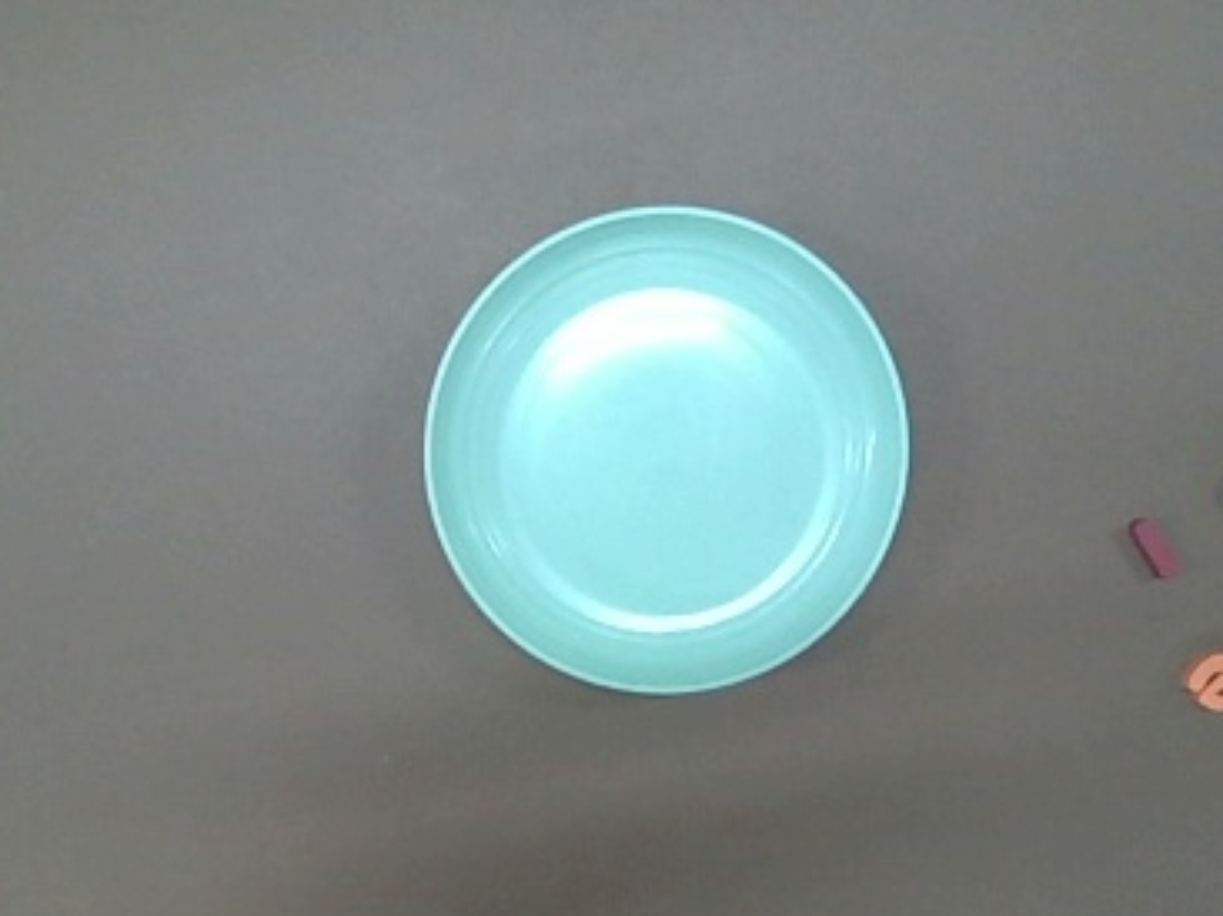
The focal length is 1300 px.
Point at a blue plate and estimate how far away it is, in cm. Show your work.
Position in the image: (666, 416)
Edge pixels: (666, 208), (666, 690)
Span in the image = 690 - 208 = 482 px
True span ≈ 19.6 cm
Depth = focal length × true span / span in the image = 1300 × 19.6 / 482 = 52.9 cm
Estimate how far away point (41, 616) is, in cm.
56.8
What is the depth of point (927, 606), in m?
0.559
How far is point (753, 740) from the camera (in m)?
0.570
